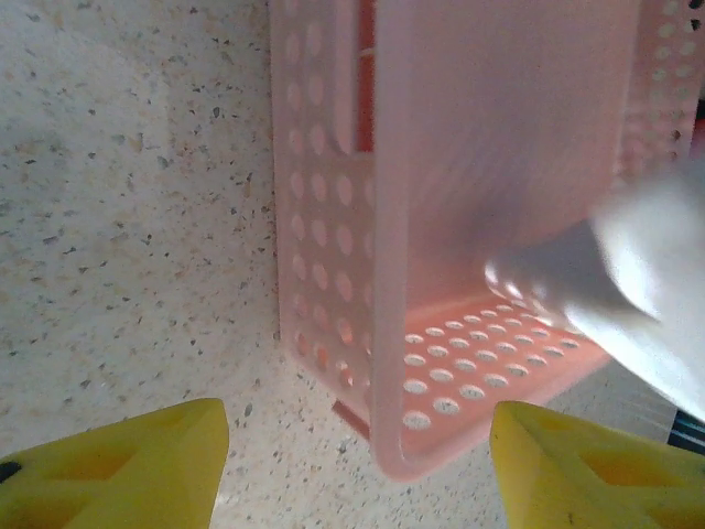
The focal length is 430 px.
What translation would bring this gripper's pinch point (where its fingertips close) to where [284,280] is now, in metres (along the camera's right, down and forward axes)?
(-0.028, -0.028, 0.078)

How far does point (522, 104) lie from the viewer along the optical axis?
0.260 m

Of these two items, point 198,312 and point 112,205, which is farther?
point 198,312

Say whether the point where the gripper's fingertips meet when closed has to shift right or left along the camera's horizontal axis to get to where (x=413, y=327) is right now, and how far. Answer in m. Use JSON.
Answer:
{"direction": "right", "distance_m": 0.029}

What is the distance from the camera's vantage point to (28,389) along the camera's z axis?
0.132 metres

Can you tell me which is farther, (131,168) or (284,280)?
(284,280)

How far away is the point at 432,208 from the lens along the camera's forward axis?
0.747 ft

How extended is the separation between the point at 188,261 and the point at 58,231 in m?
0.041

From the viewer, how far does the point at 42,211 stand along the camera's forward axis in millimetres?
126

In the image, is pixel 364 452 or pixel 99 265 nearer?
pixel 99 265

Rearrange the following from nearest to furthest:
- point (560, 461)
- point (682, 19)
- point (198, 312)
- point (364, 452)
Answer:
1. point (560, 461)
2. point (198, 312)
3. point (364, 452)
4. point (682, 19)

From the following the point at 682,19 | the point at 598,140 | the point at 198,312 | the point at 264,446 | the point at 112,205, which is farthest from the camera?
the point at 682,19

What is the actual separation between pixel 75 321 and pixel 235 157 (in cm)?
7.7

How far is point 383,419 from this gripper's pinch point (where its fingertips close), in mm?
26

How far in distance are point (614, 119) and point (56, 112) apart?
37.1cm

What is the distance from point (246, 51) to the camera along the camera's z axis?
154 millimetres

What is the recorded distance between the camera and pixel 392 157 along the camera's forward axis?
105 mm

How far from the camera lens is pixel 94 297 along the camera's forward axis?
13.9cm

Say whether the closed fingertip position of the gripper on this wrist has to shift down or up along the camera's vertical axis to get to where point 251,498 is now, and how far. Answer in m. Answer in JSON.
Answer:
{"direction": "down", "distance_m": 0.071}

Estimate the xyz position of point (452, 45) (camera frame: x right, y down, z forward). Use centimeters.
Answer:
(5.0, -11.0, 21.5)

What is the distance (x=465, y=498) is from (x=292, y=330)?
220 mm

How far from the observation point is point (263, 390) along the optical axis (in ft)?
0.605

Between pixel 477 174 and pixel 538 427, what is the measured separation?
0.192 meters

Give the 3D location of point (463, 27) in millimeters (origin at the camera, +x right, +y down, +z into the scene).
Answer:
(57, -121, 218)

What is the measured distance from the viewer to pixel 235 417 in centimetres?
17.8

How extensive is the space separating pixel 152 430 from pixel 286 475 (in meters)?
0.144

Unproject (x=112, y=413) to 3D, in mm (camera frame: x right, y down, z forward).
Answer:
(-84, 52, 148)
